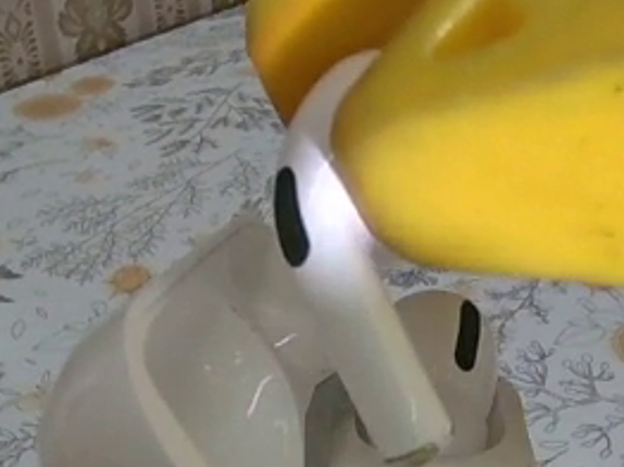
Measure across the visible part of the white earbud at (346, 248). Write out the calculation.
True span ≈ 2.9 cm
Edge pixels: (313, 90), (393, 465)
Span in pixels = √((393 − 313)² + (465 − 90)²) = 383 px
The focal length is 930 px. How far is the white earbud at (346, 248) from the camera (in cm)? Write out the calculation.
Distance = focal length × true span / span in pixels = 930 × 2.9 / 383 = 7.0 cm
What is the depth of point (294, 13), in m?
0.07
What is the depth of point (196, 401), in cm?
6.4
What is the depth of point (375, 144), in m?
0.06
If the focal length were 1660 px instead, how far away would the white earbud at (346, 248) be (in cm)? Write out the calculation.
Distance = focal length × true span / span in pixels = 1660 × 2.9 / 383 = 12.6 cm
